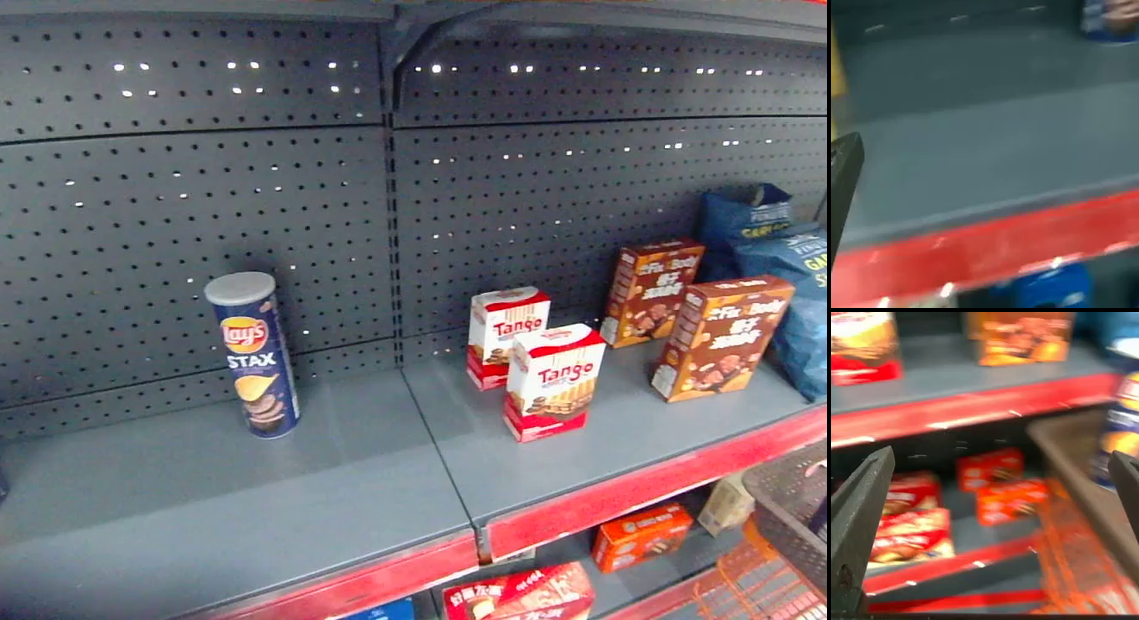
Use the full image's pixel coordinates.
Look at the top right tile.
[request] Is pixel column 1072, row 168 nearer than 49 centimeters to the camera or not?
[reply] yep
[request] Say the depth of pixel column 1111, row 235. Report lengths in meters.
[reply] 0.265
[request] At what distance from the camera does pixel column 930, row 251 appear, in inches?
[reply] 9.8
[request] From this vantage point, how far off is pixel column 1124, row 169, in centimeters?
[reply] 27.9
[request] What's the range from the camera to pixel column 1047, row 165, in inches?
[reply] 11.1
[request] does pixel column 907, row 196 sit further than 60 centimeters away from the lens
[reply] nope
